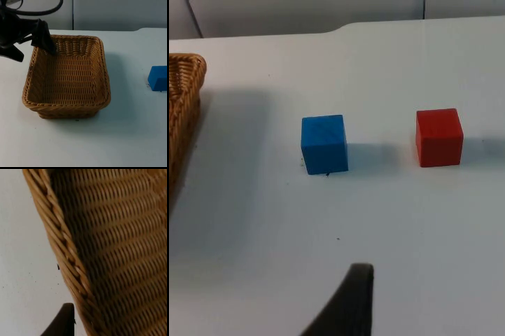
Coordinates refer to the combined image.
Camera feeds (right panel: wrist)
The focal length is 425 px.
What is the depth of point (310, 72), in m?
0.642
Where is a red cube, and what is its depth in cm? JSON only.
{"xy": [439, 136], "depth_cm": 47.2}
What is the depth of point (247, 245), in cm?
44.5
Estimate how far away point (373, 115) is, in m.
0.575
